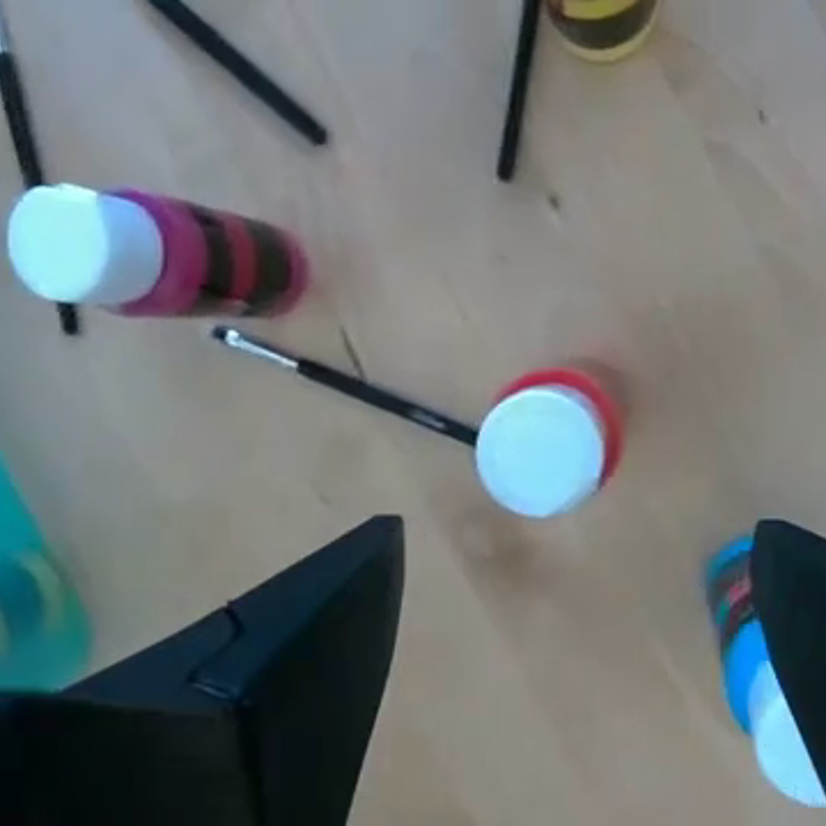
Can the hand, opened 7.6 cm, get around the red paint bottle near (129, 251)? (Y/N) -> Y.
